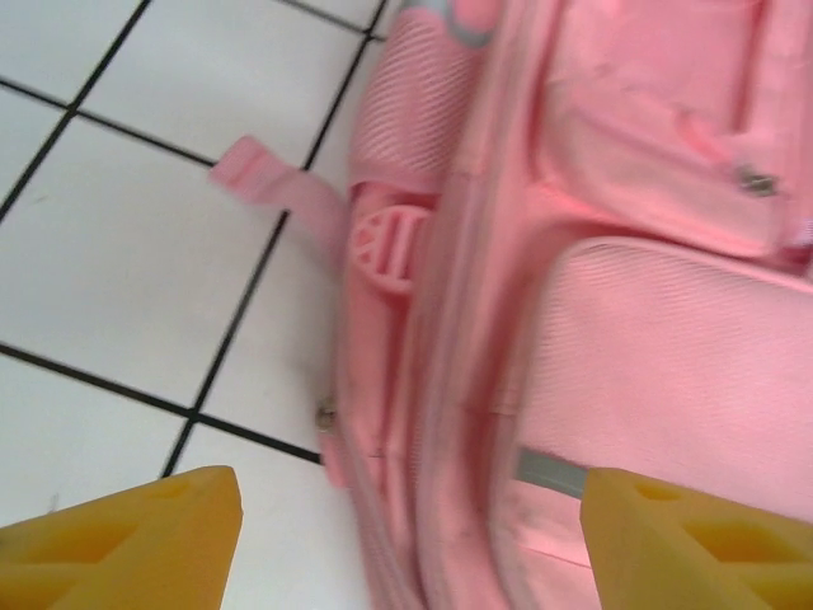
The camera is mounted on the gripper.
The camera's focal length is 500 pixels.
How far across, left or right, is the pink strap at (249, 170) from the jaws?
Around 0.070 m to the left.

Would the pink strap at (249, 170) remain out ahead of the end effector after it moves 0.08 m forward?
Yes.

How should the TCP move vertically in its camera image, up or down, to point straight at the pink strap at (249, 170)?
Up.

